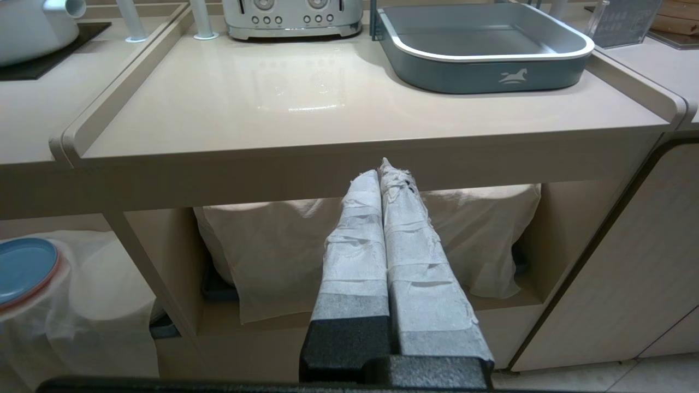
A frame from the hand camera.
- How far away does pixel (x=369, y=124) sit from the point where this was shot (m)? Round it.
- It's about 0.49 m away.
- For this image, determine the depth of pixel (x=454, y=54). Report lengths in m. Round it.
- Close to 0.68 m.
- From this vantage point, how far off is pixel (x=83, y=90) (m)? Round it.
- 0.58 m from the camera.
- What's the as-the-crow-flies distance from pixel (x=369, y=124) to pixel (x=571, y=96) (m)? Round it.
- Best guess: 0.34 m.
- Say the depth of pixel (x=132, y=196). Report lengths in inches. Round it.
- The depth is 19 in.
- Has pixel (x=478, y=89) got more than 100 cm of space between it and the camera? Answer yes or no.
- no
